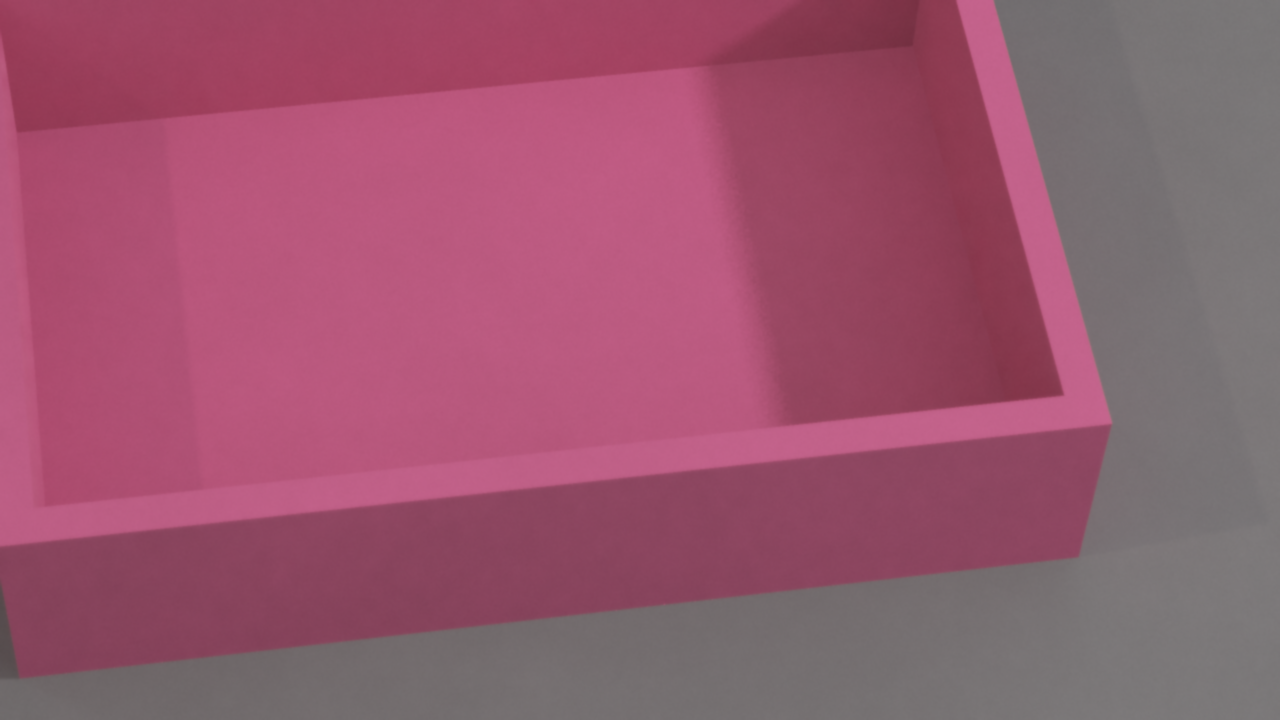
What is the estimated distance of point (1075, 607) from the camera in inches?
21.11

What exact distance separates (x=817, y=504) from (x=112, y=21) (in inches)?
5.26

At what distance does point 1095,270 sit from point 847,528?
0.074 metres

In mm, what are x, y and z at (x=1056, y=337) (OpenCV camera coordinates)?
(59, -3, 522)

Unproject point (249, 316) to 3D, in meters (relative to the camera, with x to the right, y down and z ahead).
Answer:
(-0.059, -0.007, 0.557)

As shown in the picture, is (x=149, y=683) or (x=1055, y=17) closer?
(x=149, y=683)

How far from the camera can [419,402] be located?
0.549m

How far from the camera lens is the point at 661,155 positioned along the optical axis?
1.898 ft

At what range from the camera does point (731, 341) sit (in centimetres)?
55.8

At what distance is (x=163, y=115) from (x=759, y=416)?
4.24 inches

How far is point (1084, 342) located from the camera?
0.521 metres

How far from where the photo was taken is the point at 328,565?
0.511 m

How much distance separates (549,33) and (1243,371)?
0.120 meters

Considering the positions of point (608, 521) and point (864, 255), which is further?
point (864, 255)

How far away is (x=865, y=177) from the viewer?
0.578 m

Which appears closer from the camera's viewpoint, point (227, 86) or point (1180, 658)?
point (1180, 658)

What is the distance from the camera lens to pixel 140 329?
55.5cm

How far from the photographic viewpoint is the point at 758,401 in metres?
0.552

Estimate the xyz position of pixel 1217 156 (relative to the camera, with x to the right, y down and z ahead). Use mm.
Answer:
(92, -32, 587)

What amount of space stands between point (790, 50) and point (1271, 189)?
0.080m

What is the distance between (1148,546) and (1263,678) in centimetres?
2.7
